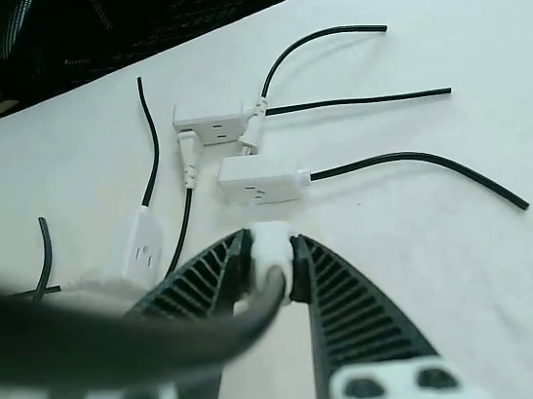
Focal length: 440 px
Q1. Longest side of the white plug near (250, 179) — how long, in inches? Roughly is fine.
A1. At full length, the white plug near (250, 179) measures close to 2 in.

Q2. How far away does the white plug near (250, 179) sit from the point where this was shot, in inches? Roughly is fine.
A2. The white plug near (250, 179) appears at a camera distance of 10 in.

